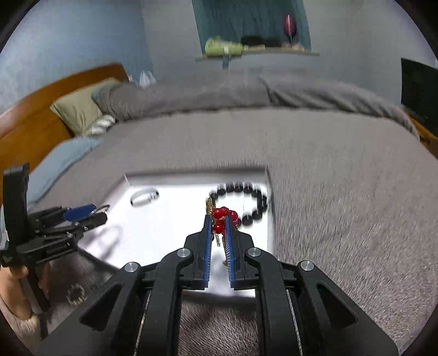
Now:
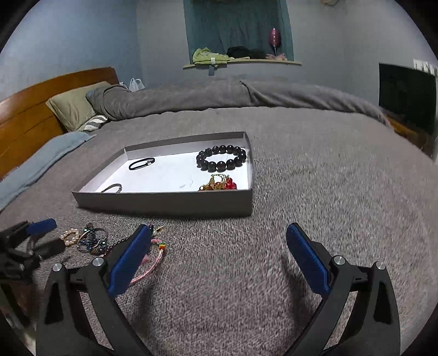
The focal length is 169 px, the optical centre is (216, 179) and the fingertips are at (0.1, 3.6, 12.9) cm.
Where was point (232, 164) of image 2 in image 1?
[249, 219]
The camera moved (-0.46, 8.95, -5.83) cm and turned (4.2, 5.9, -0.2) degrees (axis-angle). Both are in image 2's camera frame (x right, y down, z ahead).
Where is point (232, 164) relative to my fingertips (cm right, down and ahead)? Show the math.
In image 1: (249, 219)
Lens distortion: small
With the camera's turn undone = (249, 219) rotated by (-4.2, -5.9, 0.2) degrees = (232, 232)
Disparity in y = 232 - 164 = 68 px
Pixels from centre = 232 - 179 = 53 px
Depth = (focal length * move down - pixels from centre * move ahead) / disparity = (169 * 8.95 - 53 * (-5.83)) / 68 = (1512.55 - (-308.99)) / 68 = 1821.54 / 68 = 26.8 cm
Right of the camera = (x - centre x) * depth / focal length = (232 - 216) * 26.8 / 169 = 2.5 cm
Down from the camera = (y - centre y) * depth / focal length = (164 - 179) * 26.8 / 169 = -2.4 cm
From the fingertips = (right, down, depth) - fingertips = (2.5, -2.4, 26.8) - (0.1, 3.6, 12.9) = (2.4, -6.0, 13.9) cm
Would closing now pinch that exact spot? no
